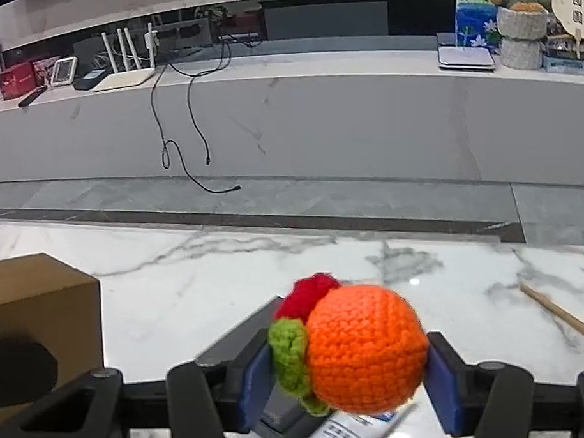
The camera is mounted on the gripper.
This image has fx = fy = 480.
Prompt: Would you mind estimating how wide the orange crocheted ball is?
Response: 1.3 inches.

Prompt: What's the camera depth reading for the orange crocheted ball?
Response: 4.7 inches.

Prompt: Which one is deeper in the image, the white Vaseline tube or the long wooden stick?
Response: The long wooden stick.

